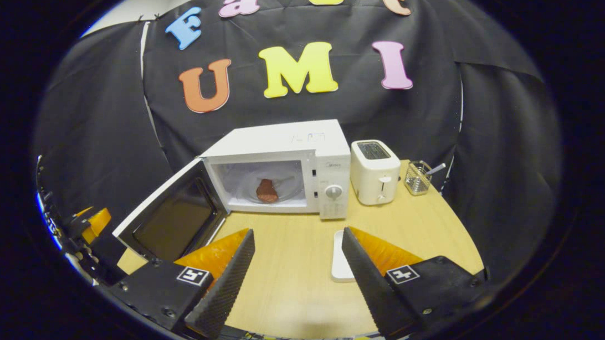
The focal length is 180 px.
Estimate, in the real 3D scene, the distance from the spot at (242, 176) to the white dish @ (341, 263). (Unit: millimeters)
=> 514 millimeters
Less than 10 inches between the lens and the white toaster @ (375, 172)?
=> nope
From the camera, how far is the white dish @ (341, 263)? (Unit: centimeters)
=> 37.2 centimeters
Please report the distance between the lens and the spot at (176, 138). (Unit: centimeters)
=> 78.7 centimeters
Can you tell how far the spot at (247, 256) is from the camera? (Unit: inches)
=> 4.7 inches
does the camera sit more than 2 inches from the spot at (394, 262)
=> yep
